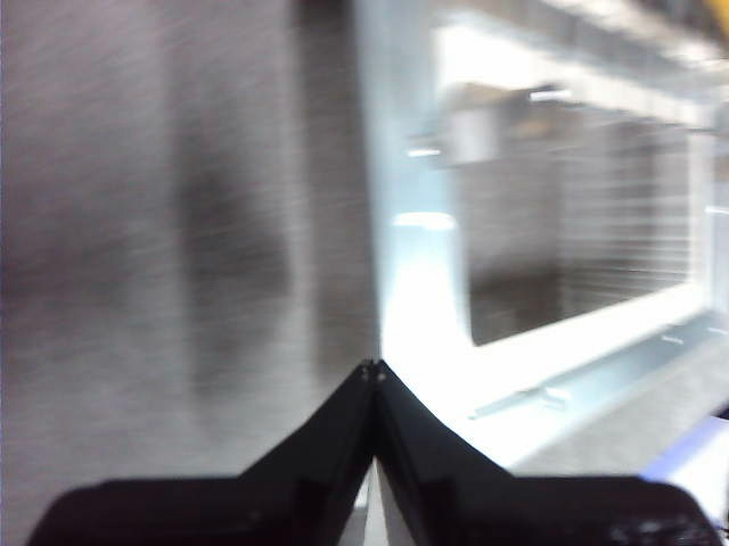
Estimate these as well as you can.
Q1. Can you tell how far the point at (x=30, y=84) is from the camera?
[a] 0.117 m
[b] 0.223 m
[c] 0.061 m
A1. a

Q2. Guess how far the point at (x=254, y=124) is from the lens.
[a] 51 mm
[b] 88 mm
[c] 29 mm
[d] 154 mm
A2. d

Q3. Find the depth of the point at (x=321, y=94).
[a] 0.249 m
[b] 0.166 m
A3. b

